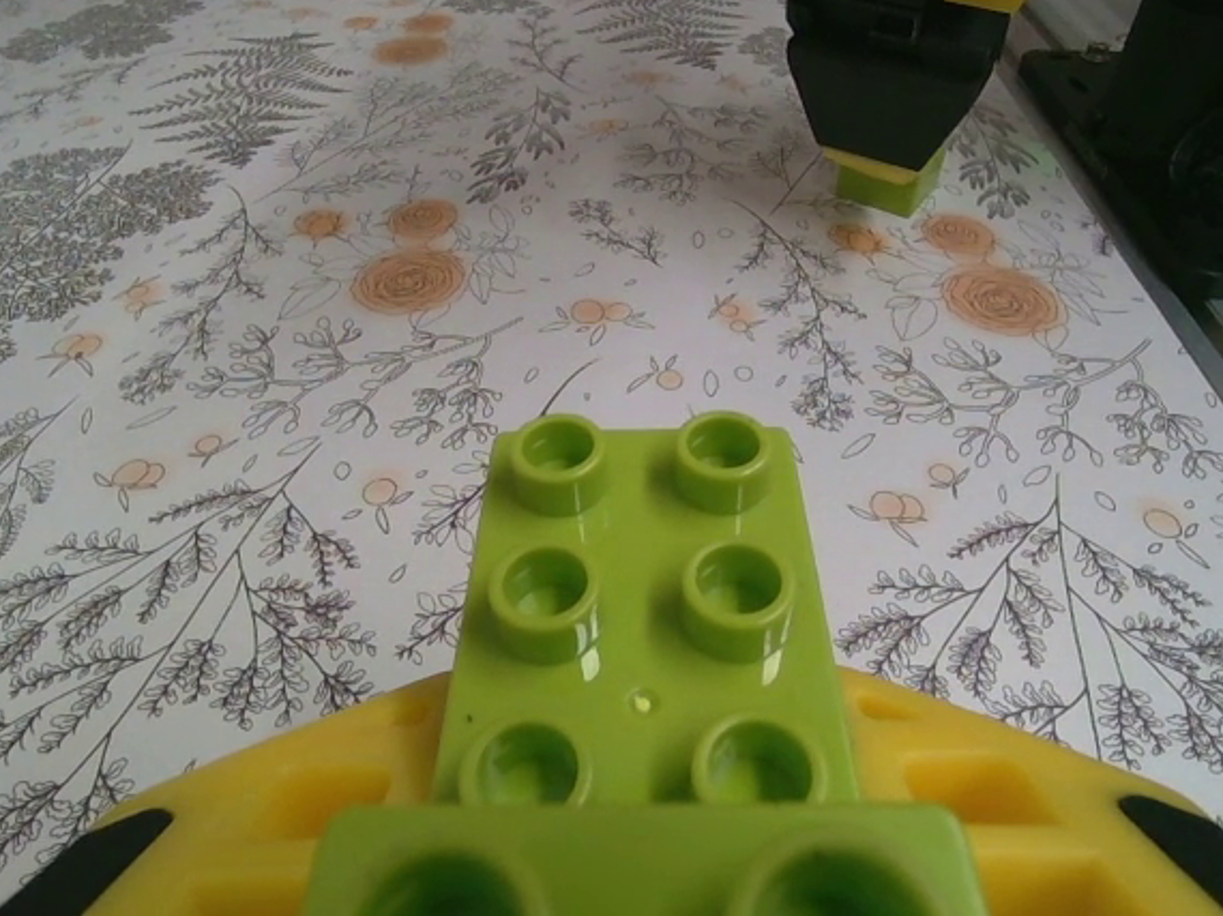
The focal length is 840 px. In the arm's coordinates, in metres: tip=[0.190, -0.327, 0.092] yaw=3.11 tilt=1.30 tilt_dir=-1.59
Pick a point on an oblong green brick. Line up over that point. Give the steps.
Oblong green brick: at (653, 601)
Spot straight below the gripper: (641, 712)
Gap right in the picture: about 0.001 m
Gap up in the picture: about -0.003 m
Picture right, in the arm's axes = (cos(yaw), sin(yaw)) = (cos(3.11), sin(3.11)) = (-1.000, 0.032)
Picture up, in the arm's axes = (-sin(yaw), cos(yaw)) = (-0.032, -1.000)
Move = gap right * picture right + gap up * picture up = 0.001 * (-1.000, 0.032) + (-0.003) * (-0.032, -1.000) = (-0.001, 0.003) m
New position = tip + move = (0.190, -0.327) + (-0.001, 0.003) = (0.189, -0.324) m
Length of the move = sqrt((-0.001)^2 + 0.003^2) = 0.003 m
Lined up before moving (within 0.02 m)? 0.003 < 0.02, so yes
